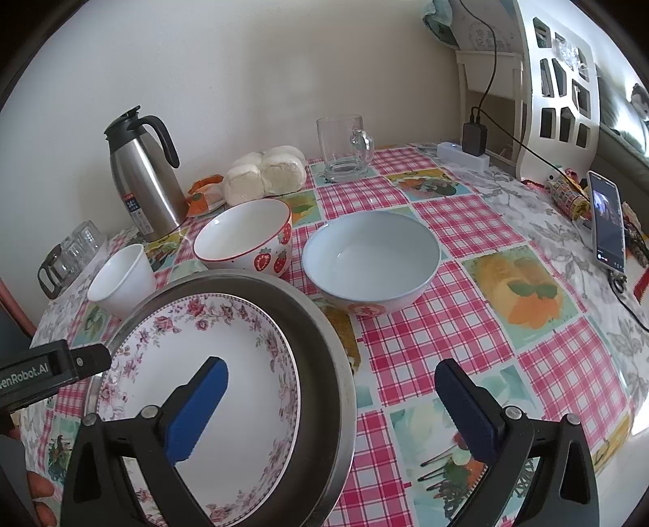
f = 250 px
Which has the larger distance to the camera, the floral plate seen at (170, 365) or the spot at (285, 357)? The floral plate seen at (170, 365)
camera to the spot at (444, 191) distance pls Roughly 13.6 in
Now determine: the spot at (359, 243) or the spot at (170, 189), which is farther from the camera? The spot at (170, 189)
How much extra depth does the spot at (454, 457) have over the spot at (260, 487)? Roughly 1.1 in
